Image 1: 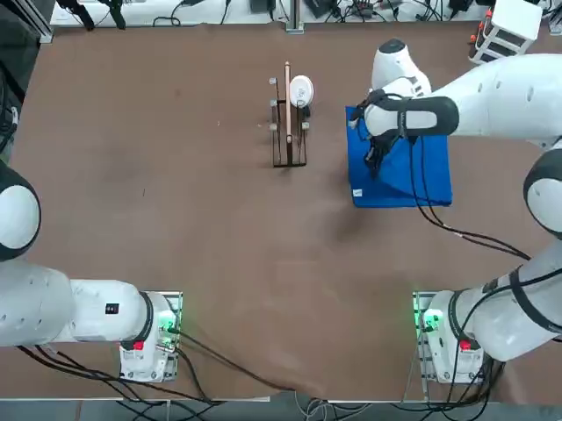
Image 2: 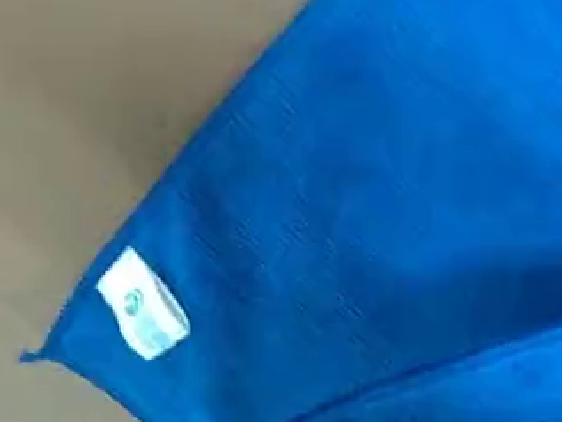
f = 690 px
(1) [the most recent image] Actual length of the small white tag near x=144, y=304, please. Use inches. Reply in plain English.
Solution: From one end to the other, the small white tag near x=144, y=304 is roughly 1.4 in.
